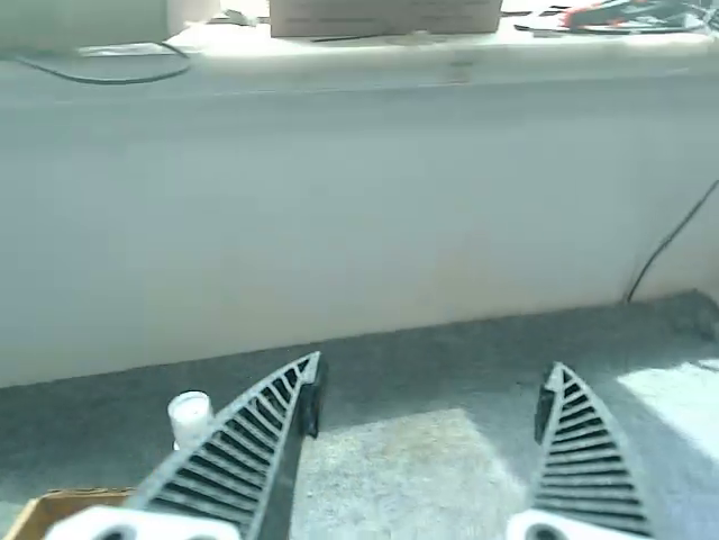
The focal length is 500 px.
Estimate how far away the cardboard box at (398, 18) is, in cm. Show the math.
Physical size ≈ 17.3 cm
Opposite edges: (270, 18), (499, 18)
Size in the image = 499 - 270 = 229 px
Distance from the camera = focal length * physical size / size in the image = 500 * 17.3 / 229 = 37.8 cm
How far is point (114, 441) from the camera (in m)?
0.39
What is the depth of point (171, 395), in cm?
43.0
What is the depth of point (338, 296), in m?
0.47
